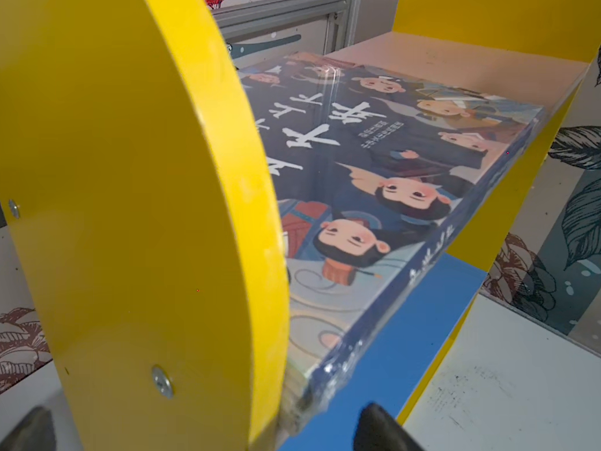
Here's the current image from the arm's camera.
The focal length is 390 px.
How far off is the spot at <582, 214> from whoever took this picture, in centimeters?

70.9 centimeters

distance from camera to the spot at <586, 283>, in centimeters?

75.2 centimeters

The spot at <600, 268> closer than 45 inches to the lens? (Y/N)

Y

